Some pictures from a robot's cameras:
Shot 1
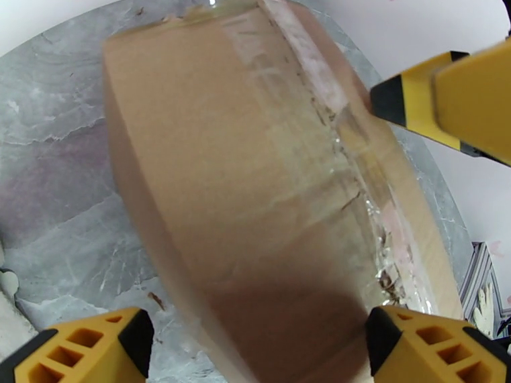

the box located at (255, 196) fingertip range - 4.5 centimetres
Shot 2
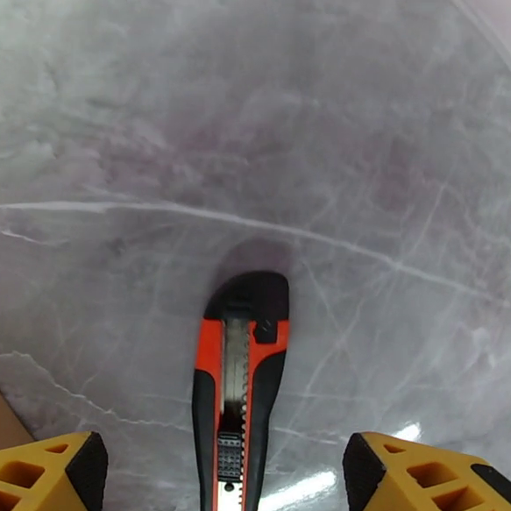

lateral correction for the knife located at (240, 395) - 0.6 centimetres to the right
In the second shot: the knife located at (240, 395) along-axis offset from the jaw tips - 6.2 centimetres
